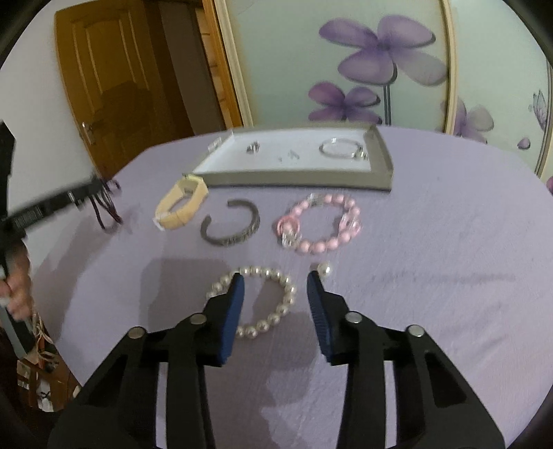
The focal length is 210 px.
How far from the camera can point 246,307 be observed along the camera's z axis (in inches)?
6.26

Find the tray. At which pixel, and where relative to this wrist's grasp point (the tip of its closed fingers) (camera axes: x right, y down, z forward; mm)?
(380, 165), offset (144, -118, 137)

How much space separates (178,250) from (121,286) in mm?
86

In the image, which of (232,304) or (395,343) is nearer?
(395,343)

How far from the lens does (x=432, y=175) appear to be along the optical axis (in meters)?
0.24

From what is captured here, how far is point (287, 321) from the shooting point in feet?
0.48

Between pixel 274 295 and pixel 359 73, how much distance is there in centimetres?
76.1

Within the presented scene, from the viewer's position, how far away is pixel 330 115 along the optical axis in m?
0.71

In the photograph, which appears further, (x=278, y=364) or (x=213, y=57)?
(x=213, y=57)

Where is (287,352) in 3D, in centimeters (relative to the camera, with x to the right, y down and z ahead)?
(0.8, 8.8, 12.8)

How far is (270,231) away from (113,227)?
0.28 meters

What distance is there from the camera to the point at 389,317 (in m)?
0.13

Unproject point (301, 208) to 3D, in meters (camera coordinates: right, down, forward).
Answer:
(0.027, -0.017, 0.225)

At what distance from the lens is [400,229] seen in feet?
0.61

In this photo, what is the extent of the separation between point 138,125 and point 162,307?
1.56 meters

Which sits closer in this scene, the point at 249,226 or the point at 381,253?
the point at 381,253

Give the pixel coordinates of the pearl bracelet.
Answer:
(273, 293)

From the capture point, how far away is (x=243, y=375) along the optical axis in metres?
0.12

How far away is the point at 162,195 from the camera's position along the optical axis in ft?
1.05
